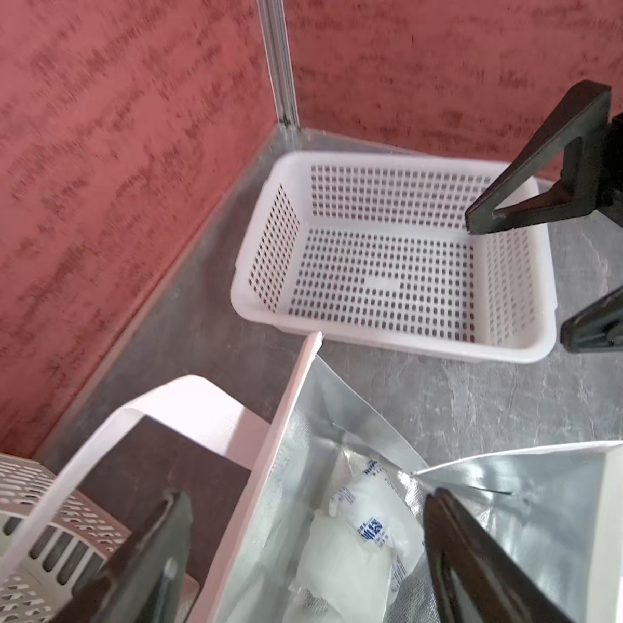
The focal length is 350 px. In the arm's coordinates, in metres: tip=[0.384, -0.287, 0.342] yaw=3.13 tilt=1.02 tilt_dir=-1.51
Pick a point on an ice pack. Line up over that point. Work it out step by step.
Ice pack: at (352, 545)
Spot straight below the gripper: (343, 526)
Offset right in the image ≈ 0.008 m
Offset up in the image ≈ -0.015 m
Image right, in the arm's axes = (cos(yaw), sin(yaw)) = (cos(3.13), sin(3.13)) = (-1.000, 0.012)
Image up, in the arm's axes = (-sin(yaw), cos(yaw)) = (-0.012, -1.000)
Move = offset right × image right + offset up × image up = 0.008 × (-1.000, 0.012) + (-0.015) × (-0.012, -1.000) = (-0.008, 0.015) m
Target = tip + move = (0.384, -0.287) + (-0.008, 0.015) = (0.376, -0.272) m
Length of the move = √((-0.008)² + 0.015²) = 0.017 m
Lined up to begin with (within 0.02 m)? 0.017 < 0.02, so yes
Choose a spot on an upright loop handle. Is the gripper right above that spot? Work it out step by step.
Upright loop handle: at (190, 399)
Spot straight below the gripper: (343, 526)
Offset right in the image ≈ -0.055 m
Offset up in the image ≈ 0.041 m
Image right, in the arm's axes = (cos(yaw), sin(yaw)) = (cos(3.13), sin(3.13)) = (-1.000, 0.012)
Image up, in the arm's axes = (-sin(yaw), cos(yaw)) = (-0.012, -1.000)
Move = offset right × image right + offset up × image up = -0.055 × (-1.000, 0.012) + 0.041 × (-0.012, -1.000) = (0.055, -0.042) m
Target = tip + move = (0.384, -0.287) + (0.055, -0.042) = (0.439, -0.329) m
Length of the move = √(0.055² + (-0.042)²) = 0.069 m
Lined up (within 0.02 m)? 0.069 ≥ 0.02, so no
